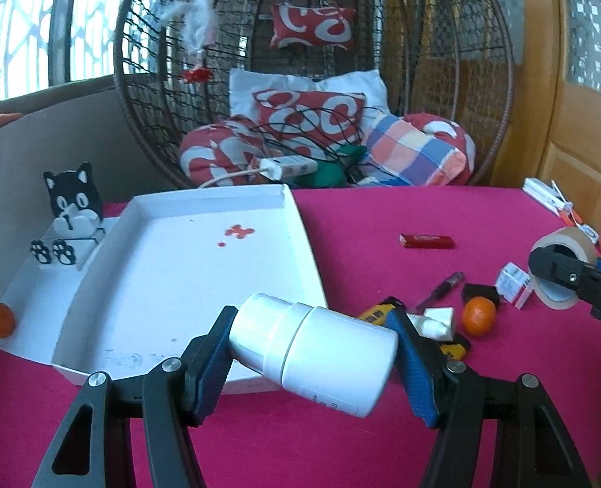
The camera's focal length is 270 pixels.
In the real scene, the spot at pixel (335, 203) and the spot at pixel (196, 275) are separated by 25.4 cm, point to point.
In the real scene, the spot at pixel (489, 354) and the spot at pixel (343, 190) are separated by 36.7 cm, point to point.
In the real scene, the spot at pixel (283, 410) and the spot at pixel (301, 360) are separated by 13.4 cm, point to point.
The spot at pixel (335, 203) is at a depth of 44.8 cm.
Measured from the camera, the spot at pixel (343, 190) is 49.1 cm away.
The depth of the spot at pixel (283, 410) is 18.2 cm.
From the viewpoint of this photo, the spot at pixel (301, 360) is 8.4 cm away.
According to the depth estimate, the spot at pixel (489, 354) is 21.0 cm from the camera.
